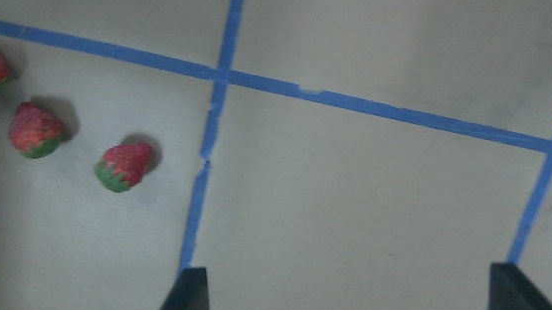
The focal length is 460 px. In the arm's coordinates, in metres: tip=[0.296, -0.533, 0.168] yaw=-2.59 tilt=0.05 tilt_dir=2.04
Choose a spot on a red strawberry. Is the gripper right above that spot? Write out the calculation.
Red strawberry: pixel (122, 167)
Where the gripper would land: (330, 152)
Offset right in the picture ~ -0.140 m
Offset up in the picture ~ 0.000 m
Picture right, in the arm's axes = (cos(yaw), sin(yaw)) = (cos(-2.59), sin(-2.59)) = (-0.852, -0.524)
Picture up, in the arm's axes = (-sin(yaw), cos(yaw)) = (0.524, -0.852)
Move = offset right * picture right + offset up * picture up = -0.140 * (-0.852, -0.524) + 0.000 * (0.524, -0.852) = (0.119, 0.073) m
Goal = tip + move = (0.296, -0.533) + (0.119, 0.073) = (0.415, -0.460) m
Length of the move = sqrt(0.119**2 + 0.073**2) = 0.140 m
Lined up (within 0.02 m)? 0.140 >= 0.02, so no
